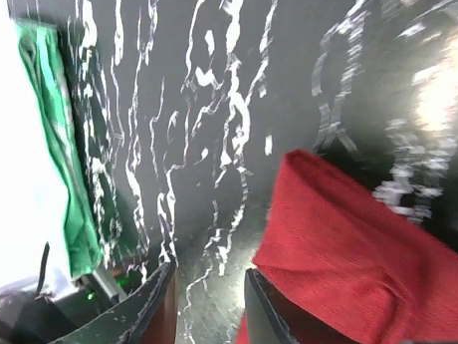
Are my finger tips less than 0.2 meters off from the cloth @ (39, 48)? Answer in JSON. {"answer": false}
